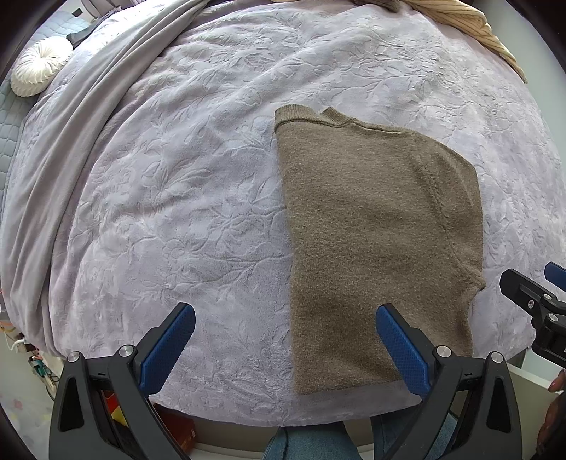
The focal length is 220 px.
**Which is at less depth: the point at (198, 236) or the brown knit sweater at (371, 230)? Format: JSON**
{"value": "brown knit sweater at (371, 230)"}

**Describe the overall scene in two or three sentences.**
The camera looks down at a bed with a pale, textured cover, and a brown knitted garment is laid out on it. Black gripper parts with blue tips reach in from the bottom and right edges. Someone's legs in blue trousers show at the bottom, and there is rumpled grey fabric along the left side.

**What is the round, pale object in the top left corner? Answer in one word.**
Cushion

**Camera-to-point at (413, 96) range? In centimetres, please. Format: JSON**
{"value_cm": 23.1}

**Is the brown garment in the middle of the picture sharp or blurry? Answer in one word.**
Sharp

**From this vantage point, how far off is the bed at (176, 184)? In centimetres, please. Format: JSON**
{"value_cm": 23.9}

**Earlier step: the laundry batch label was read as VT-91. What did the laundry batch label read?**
The laundry batch label read VT-91.

